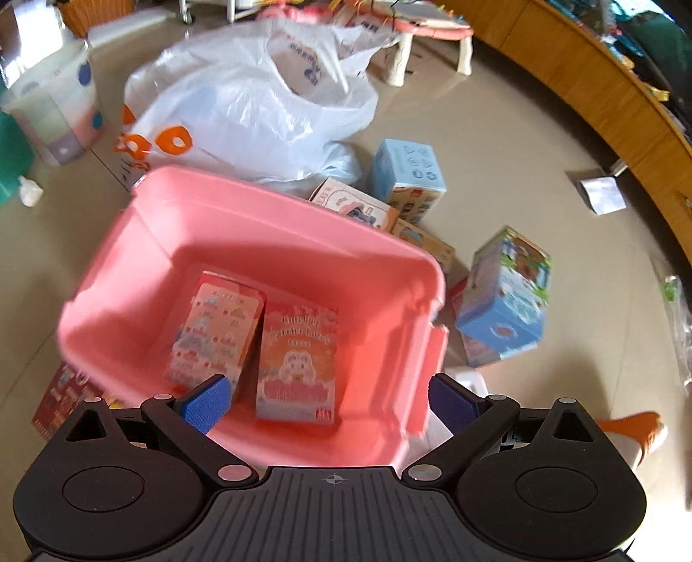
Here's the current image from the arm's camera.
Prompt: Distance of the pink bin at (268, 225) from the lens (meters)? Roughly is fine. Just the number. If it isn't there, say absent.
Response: 0.27

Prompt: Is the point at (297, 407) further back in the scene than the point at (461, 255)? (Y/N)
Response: N

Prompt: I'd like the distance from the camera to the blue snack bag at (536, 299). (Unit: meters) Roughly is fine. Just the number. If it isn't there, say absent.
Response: absent

